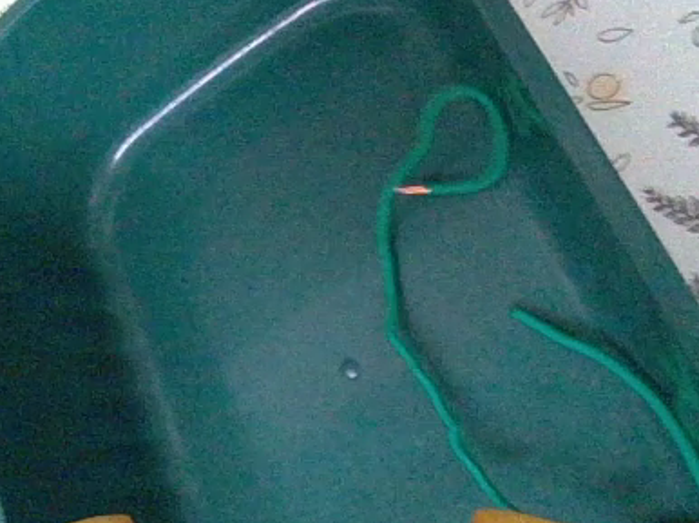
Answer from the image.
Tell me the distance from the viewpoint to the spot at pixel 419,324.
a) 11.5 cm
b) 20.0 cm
b) 20.0 cm
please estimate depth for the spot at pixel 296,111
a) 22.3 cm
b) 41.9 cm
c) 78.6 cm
a) 22.3 cm
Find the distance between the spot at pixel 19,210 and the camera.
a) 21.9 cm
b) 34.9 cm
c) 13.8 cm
a) 21.9 cm
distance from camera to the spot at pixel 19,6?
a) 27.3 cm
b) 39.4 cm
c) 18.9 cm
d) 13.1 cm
c) 18.9 cm
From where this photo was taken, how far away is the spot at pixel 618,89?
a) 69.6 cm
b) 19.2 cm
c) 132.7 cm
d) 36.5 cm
b) 19.2 cm
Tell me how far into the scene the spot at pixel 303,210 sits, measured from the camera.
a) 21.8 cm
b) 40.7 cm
a) 21.8 cm
